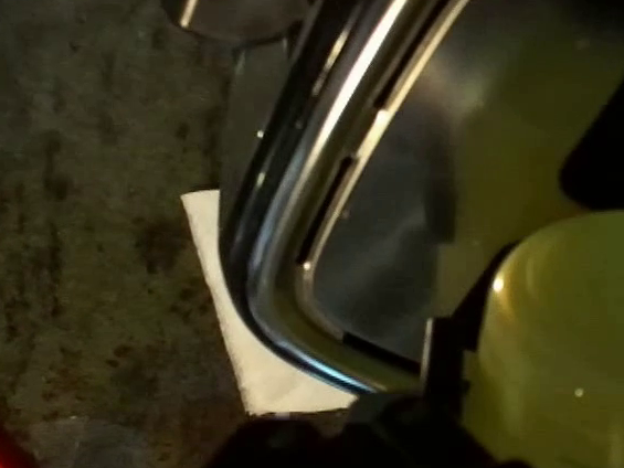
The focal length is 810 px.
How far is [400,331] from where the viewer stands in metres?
0.19

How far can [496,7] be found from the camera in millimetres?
141

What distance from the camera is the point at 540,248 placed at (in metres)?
0.15

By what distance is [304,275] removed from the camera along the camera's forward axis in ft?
0.60

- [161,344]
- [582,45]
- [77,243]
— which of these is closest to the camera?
[582,45]

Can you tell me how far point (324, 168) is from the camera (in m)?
0.17

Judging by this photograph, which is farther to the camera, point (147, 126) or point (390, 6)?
point (147, 126)

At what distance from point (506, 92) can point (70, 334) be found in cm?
36.0

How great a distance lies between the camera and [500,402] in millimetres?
133

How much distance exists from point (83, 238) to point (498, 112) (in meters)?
0.31

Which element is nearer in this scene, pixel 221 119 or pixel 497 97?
pixel 497 97

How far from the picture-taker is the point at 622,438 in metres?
0.12

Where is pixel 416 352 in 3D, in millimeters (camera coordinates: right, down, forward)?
(25, 29, 195)

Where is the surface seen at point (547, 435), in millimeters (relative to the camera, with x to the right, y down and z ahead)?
(38, 33, 126)

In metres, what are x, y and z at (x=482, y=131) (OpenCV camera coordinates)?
(0.033, -0.020, 0.157)

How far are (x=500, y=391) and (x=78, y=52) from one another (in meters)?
0.28

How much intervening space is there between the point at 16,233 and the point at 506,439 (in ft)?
1.11

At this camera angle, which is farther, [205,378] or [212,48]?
[205,378]

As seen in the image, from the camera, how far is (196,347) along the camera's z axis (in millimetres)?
462

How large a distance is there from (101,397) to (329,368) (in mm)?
326

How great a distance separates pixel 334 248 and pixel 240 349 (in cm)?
29.1

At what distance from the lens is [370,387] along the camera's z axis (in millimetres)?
199

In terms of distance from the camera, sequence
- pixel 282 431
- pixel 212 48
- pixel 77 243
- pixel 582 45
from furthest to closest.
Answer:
pixel 77 243, pixel 212 48, pixel 582 45, pixel 282 431
